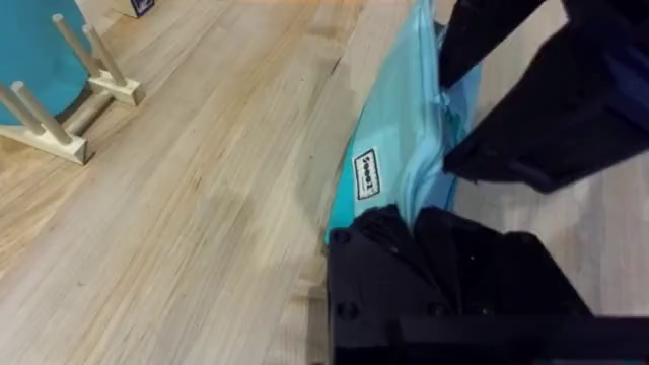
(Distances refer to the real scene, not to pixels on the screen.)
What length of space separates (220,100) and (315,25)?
139mm

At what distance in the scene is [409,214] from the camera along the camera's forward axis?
0.608 ft

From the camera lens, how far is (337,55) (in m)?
0.366

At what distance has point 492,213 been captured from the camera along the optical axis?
28.4 cm

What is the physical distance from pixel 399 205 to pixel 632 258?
0.692 feet

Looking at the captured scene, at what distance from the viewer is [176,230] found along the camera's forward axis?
0.265 metres

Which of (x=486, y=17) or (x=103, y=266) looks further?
(x=103, y=266)

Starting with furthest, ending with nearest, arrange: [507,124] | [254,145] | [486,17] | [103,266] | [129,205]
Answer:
1. [254,145]
2. [129,205]
3. [103,266]
4. [486,17]
5. [507,124]

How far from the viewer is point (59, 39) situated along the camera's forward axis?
0.284 meters

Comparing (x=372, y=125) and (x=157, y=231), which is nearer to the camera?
(x=372, y=125)

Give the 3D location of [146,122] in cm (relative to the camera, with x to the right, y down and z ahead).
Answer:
(-14.8, -5.4, 31.2)

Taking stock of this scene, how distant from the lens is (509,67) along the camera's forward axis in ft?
1.210

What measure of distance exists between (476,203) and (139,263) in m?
0.250

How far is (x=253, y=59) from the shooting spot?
0.357 m

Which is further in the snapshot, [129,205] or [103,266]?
[129,205]

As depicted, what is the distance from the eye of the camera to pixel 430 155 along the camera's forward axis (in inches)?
7.55

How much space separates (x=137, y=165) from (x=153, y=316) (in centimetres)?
11.9

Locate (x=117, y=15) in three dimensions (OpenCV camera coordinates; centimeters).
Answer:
(-21.0, -17.6, 38.0)

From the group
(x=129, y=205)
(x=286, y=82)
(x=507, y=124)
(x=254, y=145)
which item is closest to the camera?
(x=507, y=124)

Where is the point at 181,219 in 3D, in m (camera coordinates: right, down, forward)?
(-0.102, 0.024, 0.269)

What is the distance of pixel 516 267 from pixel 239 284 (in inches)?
6.71

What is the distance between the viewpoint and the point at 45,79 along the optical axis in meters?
0.285

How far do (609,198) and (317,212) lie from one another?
0.235 meters
